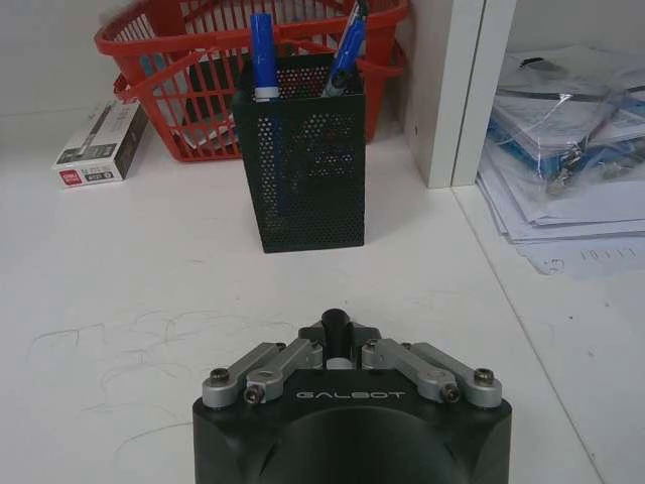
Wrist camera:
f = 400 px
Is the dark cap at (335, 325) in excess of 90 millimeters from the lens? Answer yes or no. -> Yes.
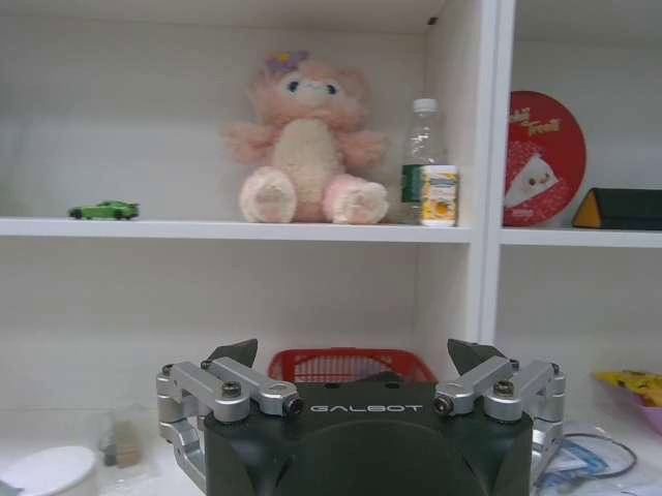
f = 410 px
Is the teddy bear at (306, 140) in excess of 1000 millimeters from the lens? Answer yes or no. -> No.
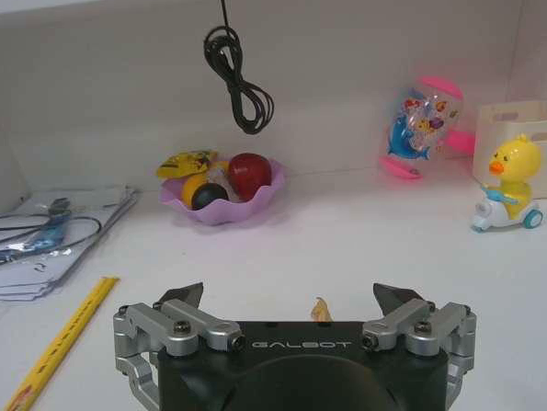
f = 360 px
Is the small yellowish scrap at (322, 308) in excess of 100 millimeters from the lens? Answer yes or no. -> Yes.
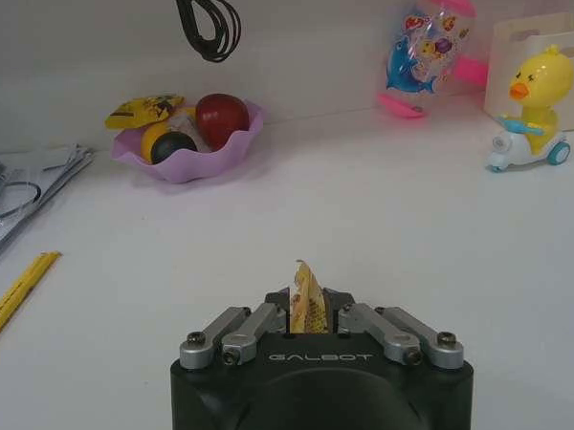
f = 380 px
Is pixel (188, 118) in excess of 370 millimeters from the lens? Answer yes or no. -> Yes.
